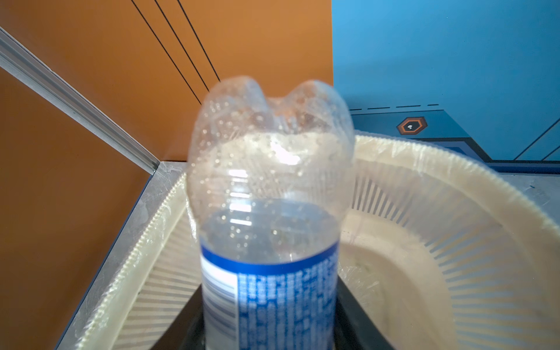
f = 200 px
Input: How far from the camera would you say the open cream bin at (454, 187) is? Measure in centimeters. Reply in plain English.
Output: The camera is 12.7 centimeters from the open cream bin at (454, 187).
Input: What depth does the camera see pixel (442, 238) at? Measure in centimeters. Reply in plain English.
Output: Approximately 15.5 centimeters.
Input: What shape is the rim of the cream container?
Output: Rounded, curving like a circle.
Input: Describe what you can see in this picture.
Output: A clear plastic bottle with a blue and white label is held upside down by a dark gripper over a cream, ribbed container, with orange and blue panels behind.
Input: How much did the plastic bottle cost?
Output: The photo doesn't show what the bottle cost, so I can't tell.
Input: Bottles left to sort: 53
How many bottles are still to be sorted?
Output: There are 53 bottles left to sort.
